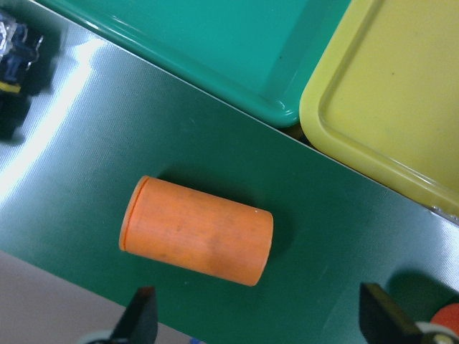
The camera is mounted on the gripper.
In the camera view, which way is the orange plastic cylinder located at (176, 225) from the yellow tray located at (380, 104): left or right? left
To get the orange plastic cylinder to the yellow tray located at (380, 104), which way does it have to go in the frame: down or up? up
Seen from the camera, does the green tray located at (251, 53) have to move closer or farther to get over to the orange plastic cylinder? closer
Which is it for the yellow tray located at (380, 104) to reach the orange plastic cylinder: farther from the camera, or closer to it? closer
